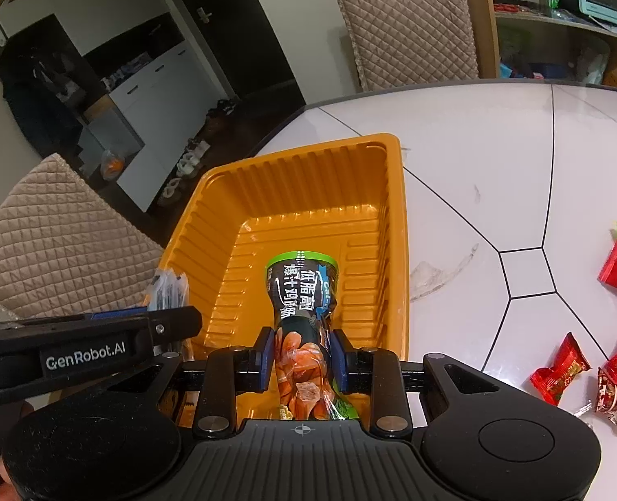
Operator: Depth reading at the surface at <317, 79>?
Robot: 123.0 cm
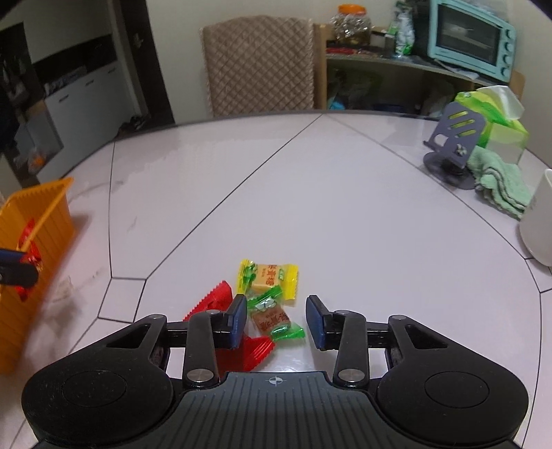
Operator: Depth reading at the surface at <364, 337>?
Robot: 7.6 cm
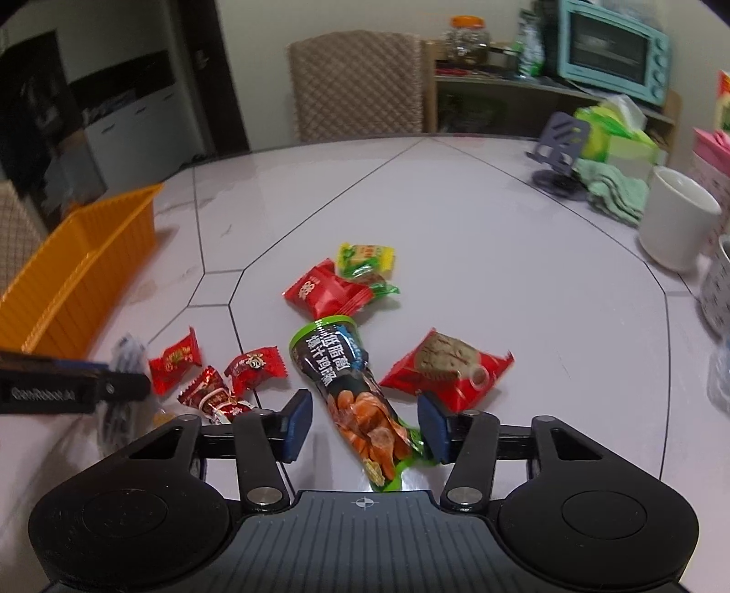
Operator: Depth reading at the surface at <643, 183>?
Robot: 32.9 cm
